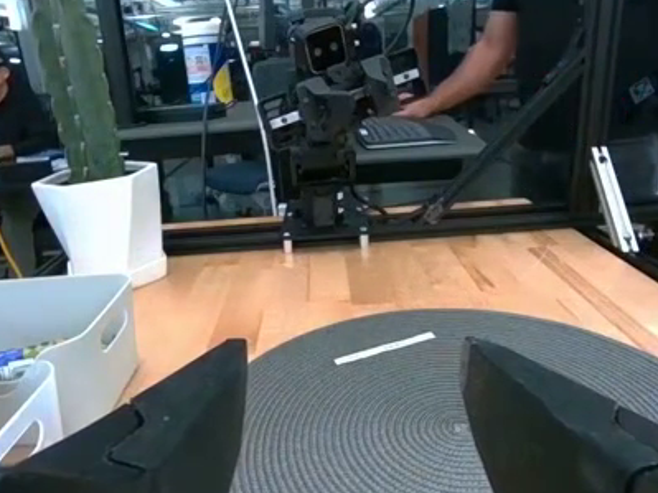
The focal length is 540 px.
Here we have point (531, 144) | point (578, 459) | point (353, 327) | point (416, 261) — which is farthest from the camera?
point (531, 144)

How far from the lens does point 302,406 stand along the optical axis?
0.399 metres

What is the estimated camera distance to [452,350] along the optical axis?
464 mm

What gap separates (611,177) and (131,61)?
3.091ft

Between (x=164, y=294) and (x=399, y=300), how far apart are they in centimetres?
27.7

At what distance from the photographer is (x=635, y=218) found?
2.521 ft

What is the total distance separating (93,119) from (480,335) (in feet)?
1.604

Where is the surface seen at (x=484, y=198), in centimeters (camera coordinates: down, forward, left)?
(-7.3, 83.7, -23.9)

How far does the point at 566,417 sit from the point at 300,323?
47.2 cm

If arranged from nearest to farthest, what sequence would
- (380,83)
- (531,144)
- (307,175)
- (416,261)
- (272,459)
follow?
1. (272,459)
2. (380,83)
3. (416,261)
4. (307,175)
5. (531,144)

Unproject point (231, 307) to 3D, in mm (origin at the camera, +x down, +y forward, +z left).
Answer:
(68, 584, 108)

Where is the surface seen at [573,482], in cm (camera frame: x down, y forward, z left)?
(3.0, 6.6, -3.1)

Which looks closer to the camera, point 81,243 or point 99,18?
point 81,243

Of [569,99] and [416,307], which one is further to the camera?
[569,99]

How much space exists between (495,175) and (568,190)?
106mm

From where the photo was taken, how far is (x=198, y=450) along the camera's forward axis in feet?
0.196

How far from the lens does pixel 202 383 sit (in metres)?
0.081

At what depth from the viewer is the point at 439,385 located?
416 mm

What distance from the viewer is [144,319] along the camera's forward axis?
56.5cm

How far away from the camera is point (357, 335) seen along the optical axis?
498 millimetres

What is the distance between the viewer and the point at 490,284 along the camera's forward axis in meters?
0.599

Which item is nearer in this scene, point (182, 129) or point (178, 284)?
point (178, 284)

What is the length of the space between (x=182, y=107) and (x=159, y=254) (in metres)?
0.596
